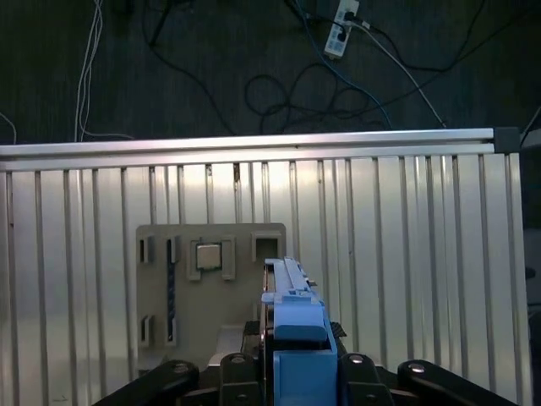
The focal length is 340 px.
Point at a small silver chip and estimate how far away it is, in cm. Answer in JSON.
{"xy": [209, 255], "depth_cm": 45.5}
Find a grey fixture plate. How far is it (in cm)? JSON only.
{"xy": [210, 288], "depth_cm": 46.6}
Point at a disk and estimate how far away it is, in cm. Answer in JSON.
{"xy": [292, 334], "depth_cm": 11.6}
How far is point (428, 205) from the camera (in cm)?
48.7
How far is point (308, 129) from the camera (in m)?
1.34
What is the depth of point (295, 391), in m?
0.11
